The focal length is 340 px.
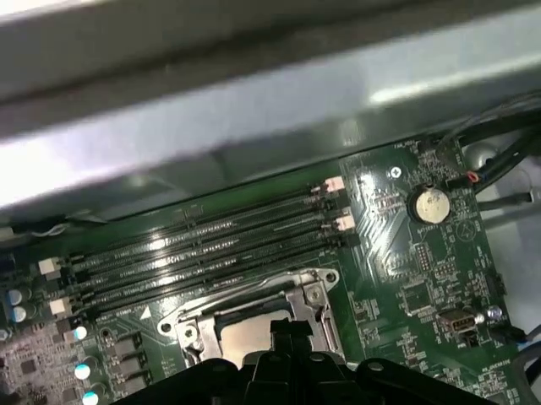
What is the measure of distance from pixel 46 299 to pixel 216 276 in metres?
0.093

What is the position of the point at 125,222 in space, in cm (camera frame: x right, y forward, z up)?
(-8.0, 18.3, -0.9)

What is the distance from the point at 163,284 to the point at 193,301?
0.75 inches

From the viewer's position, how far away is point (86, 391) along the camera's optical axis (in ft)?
0.591

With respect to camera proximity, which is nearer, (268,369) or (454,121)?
(268,369)

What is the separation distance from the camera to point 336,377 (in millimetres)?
99

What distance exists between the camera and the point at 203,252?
185 millimetres

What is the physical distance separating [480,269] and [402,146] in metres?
0.087

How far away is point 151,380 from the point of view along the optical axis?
18.2 centimetres

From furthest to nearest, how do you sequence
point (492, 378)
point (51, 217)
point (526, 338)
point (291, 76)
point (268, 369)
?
point (492, 378) → point (526, 338) → point (51, 217) → point (268, 369) → point (291, 76)

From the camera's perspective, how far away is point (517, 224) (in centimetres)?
21.5

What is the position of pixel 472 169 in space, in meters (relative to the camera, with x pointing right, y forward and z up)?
(0.129, 0.211, 0.024)

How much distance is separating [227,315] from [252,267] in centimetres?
2.9

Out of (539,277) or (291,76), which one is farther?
(539,277)

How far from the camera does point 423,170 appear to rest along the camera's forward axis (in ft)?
0.642

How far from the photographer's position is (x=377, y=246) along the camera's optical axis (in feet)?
0.633

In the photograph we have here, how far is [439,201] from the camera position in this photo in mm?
189

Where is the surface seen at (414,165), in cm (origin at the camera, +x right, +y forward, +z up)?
(8.5, 19.5, 2.4)

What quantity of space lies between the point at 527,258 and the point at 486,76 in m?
0.228

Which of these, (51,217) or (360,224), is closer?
(51,217)

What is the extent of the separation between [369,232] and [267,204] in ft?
0.201

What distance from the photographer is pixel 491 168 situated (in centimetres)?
20.7

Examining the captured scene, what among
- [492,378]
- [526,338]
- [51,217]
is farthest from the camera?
[492,378]
